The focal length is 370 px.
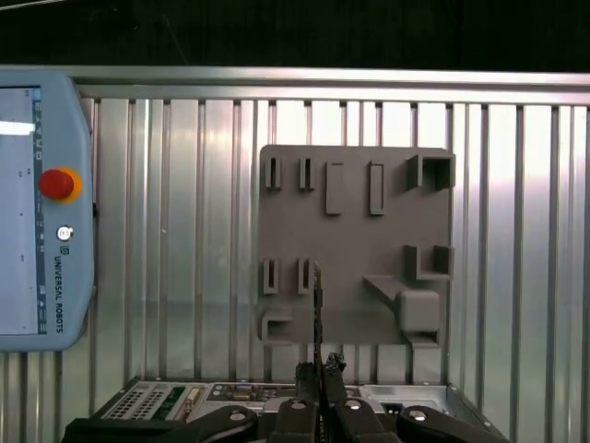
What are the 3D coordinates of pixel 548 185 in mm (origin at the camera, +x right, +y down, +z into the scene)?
(286, -45, 405)

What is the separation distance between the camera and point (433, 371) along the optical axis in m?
0.41

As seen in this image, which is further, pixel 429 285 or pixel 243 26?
pixel 243 26

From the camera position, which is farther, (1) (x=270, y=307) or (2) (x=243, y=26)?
(2) (x=243, y=26)

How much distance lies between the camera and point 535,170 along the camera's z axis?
1.329ft

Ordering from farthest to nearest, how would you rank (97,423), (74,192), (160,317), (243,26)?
(243,26), (160,317), (74,192), (97,423)

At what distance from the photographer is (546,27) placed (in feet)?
3.95

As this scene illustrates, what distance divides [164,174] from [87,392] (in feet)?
0.86

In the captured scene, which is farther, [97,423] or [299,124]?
[299,124]

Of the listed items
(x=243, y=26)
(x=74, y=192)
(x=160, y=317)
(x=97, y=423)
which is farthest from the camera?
(x=243, y=26)

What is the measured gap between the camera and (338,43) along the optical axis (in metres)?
1.19

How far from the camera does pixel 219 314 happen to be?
1.336ft

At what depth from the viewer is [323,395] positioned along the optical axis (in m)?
0.14

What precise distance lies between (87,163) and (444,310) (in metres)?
0.41

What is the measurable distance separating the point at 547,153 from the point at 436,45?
3.148 feet

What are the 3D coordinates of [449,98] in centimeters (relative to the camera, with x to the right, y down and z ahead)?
(17.4, -14.3, 40.5)

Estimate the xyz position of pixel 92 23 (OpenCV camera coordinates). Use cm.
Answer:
(-66.0, -66.5, 118.5)

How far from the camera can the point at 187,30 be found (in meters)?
1.19

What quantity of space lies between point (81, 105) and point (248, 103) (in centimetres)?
18.5

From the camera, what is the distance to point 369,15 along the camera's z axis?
1194 mm

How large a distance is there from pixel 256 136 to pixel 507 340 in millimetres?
361

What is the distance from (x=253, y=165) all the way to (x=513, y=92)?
302mm

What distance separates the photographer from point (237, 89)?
15.99 inches
